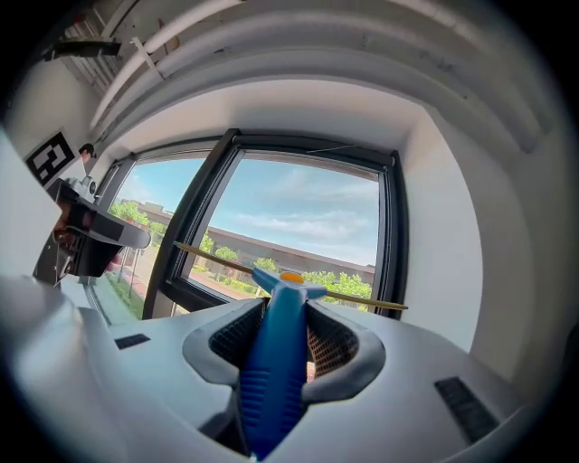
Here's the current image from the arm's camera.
- What is the true 3D distance from pixel <243, 336> to pixel <395, 179>? Use a full sentence.
- The direct distance between pixel <243, 336> and pixel <395, 179> works out to 0.708 m.
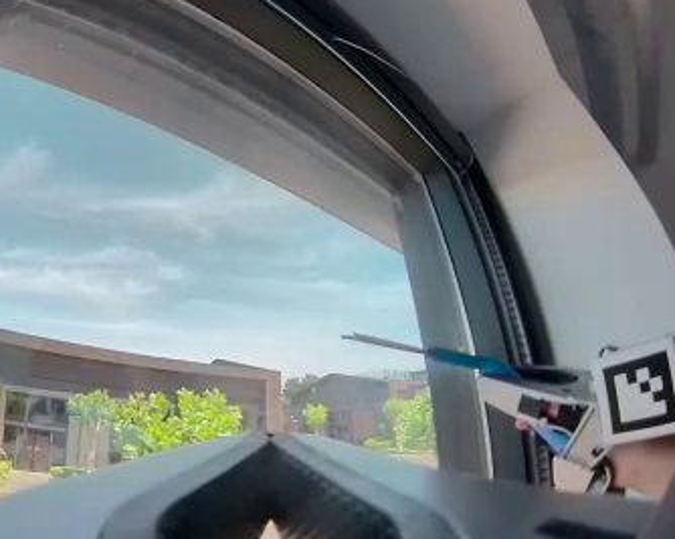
- What is the true 3D distance from pixel <526, 350> to pixel <520, 396>? Use a full sentence.
- The direct distance between pixel <526, 350> and pixel <520, 396> works out to 0.243 m.
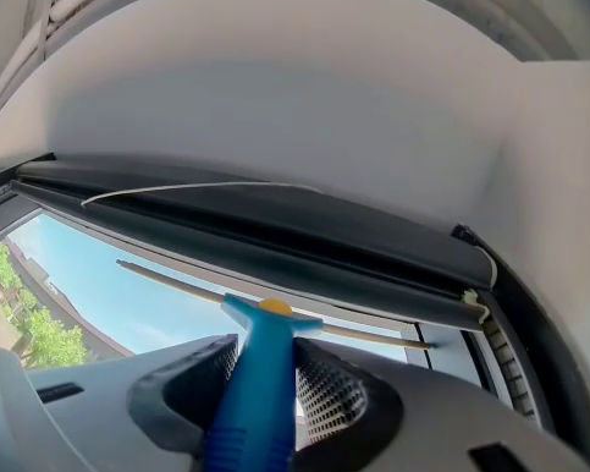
- What is the true 3D distance from pixel <348, 281> to pixel <238, 372>? Use a full sentence.
- The direct distance between pixel <348, 281> and pixel <238, 372> works out to 0.082 m.
